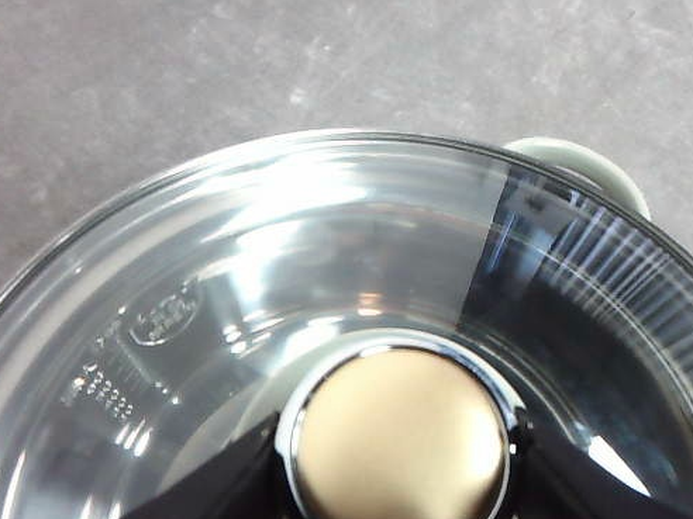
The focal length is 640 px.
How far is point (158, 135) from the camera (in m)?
0.375
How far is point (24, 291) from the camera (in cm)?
18.3
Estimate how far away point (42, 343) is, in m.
0.183
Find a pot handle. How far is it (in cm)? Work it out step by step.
Pixel: (564, 154)
Edge pixels: (528, 138), (645, 197)
Apparent size = √((645 - 528)² + (197 - 138)²) = 131 px
Real size ≈ 5.0 cm
Distance from the camera = focal length · real size / apparent size = 640 · 5.0 / 131 = 24.4 cm
